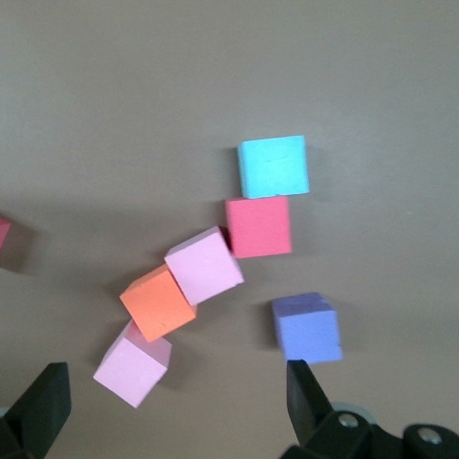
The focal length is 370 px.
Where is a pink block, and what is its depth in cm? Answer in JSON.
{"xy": [202, 263], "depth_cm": 39.0}
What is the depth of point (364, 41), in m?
0.408
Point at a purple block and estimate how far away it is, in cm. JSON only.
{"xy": [306, 319], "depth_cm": 39.3}
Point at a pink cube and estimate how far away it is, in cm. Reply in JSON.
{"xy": [259, 222], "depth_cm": 38.2}
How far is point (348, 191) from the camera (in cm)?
43.1
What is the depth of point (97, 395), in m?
0.474
